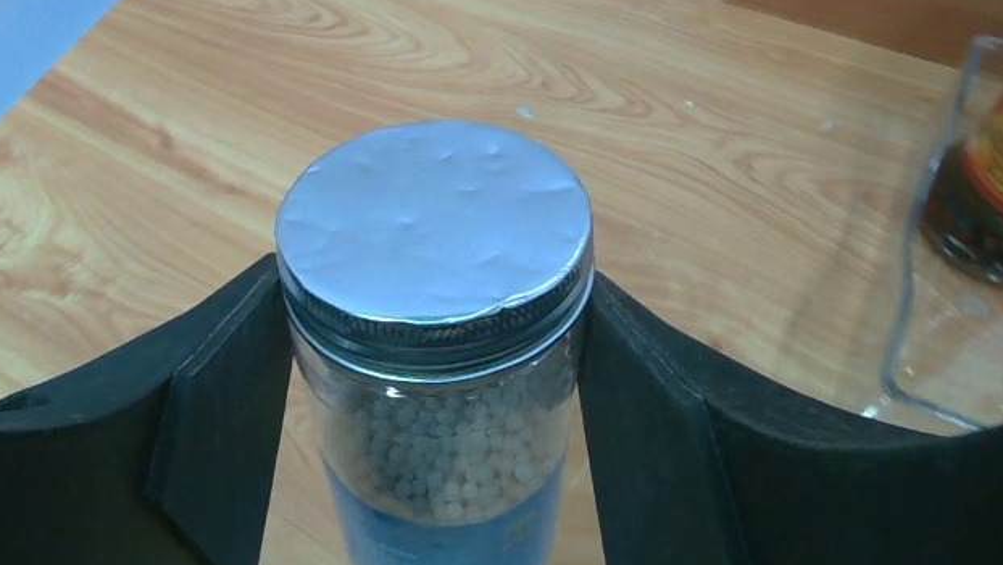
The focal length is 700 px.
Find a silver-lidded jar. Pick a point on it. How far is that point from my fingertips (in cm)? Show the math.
Where the fingertips would meet: at (434, 286), depth: about 14.9 cm
Silver-lidded jar: at (437, 215), depth: about 12.0 cm
Forward = object depth - fingertip depth = 12.0 - 14.9 = -2.9 cm
Right of the fingertips: about 0.1 cm
Down from the fingertips: about -1.6 cm
Straight-line distance = sqrt(forward^2 + right^2 + down^2) = sqrt((-2.9)^2 + 0.1^2 + (-1.6)^2) = 3.3 cm
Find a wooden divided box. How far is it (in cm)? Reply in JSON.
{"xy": [911, 7], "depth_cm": 32.8}
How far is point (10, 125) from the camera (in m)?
0.414
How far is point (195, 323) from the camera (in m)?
0.107
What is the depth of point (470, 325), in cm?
10.5
